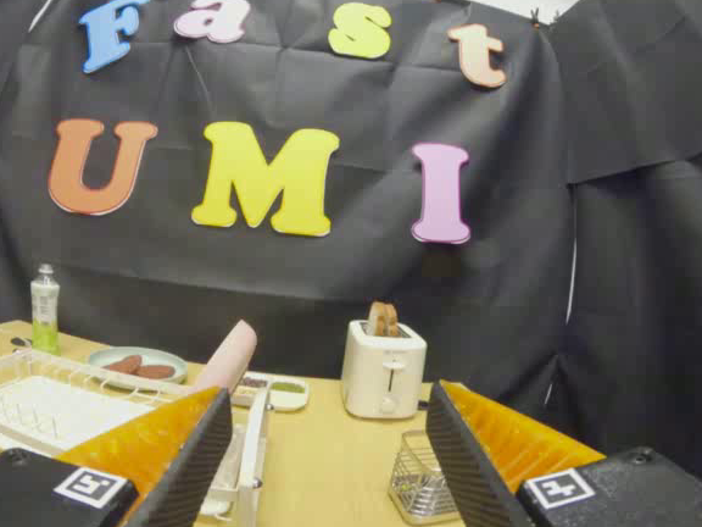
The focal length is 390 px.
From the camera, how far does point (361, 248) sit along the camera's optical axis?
93.6 cm

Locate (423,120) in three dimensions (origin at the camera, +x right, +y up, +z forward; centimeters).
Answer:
(19.8, 43.6, 97.5)

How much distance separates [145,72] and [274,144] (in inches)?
17.58

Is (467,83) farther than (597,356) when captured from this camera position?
Yes

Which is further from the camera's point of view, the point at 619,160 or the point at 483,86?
the point at 483,86

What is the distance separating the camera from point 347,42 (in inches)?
36.96

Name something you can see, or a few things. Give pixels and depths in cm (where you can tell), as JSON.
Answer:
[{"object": "pink plate", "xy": [227, 356]}, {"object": "white toaster", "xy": [384, 370], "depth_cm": 60.4}, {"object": "green bottle", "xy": [44, 306], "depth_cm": 56.2}, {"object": "small wire basket", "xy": [419, 491]}, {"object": "green dish", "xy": [139, 362], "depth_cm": 65.1}]

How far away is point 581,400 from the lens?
84.7cm

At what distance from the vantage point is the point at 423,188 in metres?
0.968

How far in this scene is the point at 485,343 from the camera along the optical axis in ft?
3.204

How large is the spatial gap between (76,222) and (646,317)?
138.5 centimetres

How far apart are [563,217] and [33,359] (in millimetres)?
1251

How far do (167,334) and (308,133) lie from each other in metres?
0.658

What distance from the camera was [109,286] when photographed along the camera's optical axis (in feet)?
2.674

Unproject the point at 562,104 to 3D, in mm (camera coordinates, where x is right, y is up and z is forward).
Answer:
(669, 552, 998)

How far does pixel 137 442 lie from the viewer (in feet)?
0.292

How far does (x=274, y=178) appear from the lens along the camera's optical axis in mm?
905

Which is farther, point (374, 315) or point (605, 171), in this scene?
point (605, 171)
